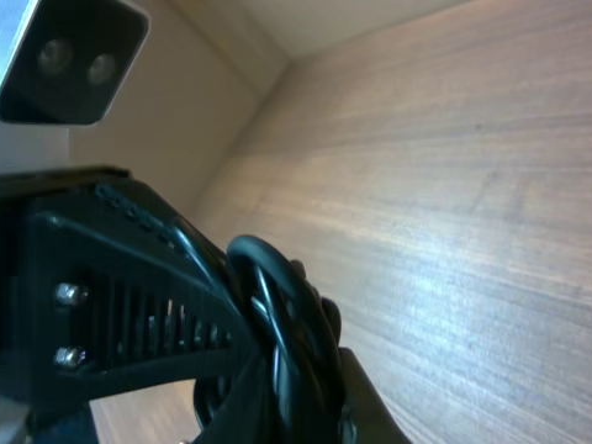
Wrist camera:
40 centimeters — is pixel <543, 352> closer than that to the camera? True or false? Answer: true
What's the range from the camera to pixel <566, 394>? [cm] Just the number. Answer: 23.4
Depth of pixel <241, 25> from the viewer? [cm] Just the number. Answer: 84.5
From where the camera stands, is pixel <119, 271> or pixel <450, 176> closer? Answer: pixel <119, 271>
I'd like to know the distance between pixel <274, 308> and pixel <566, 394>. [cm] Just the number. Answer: 23.5
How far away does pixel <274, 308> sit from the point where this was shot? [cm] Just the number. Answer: 9.3
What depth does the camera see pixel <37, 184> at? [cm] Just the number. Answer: 11.2
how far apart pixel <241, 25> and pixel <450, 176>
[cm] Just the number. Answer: 64.4
